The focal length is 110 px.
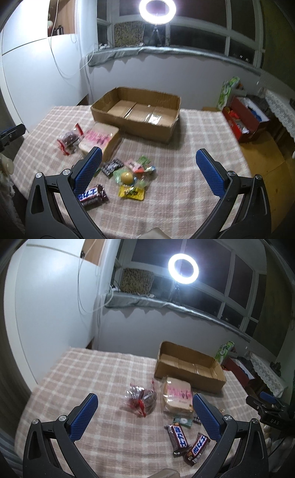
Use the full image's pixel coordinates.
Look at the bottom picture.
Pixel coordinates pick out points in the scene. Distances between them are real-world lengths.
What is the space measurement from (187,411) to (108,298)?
754 mm

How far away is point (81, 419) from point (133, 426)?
17.5cm

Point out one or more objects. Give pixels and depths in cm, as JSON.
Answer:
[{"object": "white wall", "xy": [55, 312], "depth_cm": 26.6}, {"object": "box", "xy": [187, 375], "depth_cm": 32.7}]

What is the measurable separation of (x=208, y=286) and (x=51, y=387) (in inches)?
75.74

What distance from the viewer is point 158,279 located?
112.8 cm

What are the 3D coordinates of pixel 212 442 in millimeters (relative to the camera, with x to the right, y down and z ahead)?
(168, 204, 191)

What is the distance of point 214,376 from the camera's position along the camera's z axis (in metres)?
0.407

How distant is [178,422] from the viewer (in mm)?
225

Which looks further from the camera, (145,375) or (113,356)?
(113,356)

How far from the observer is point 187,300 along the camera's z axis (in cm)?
135.2

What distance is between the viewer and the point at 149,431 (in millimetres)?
211

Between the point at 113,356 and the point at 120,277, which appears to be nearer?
the point at 113,356

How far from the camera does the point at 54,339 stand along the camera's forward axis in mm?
301

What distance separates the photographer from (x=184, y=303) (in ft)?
4.513

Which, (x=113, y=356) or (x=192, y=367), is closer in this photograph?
(x=113, y=356)

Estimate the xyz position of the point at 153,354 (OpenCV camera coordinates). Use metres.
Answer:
(0.062, -0.057, 0.918)

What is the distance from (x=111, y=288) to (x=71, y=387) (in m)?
0.963

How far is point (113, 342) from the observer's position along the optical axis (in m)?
0.838
